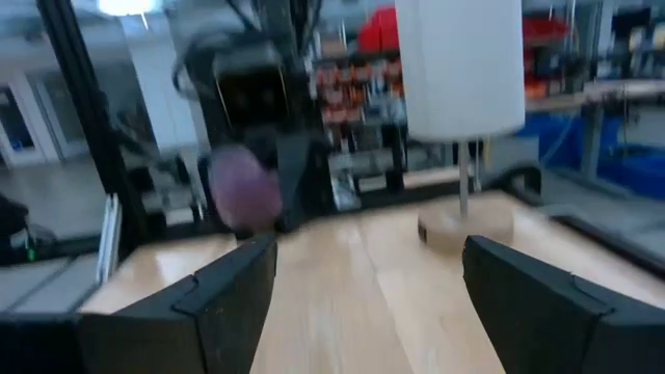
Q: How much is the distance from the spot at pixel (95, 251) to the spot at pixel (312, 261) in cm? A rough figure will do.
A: Around 44 cm, point to point.
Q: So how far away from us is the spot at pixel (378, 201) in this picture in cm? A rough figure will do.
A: Depth: 67 cm.
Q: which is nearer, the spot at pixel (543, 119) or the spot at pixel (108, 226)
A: The spot at pixel (108, 226), by the look of it.
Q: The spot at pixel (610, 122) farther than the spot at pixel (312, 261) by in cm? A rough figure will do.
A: The spot at pixel (610, 122) is 222 cm farther back.
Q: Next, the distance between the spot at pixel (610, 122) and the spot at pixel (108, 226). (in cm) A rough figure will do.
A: That's roughly 348 cm.
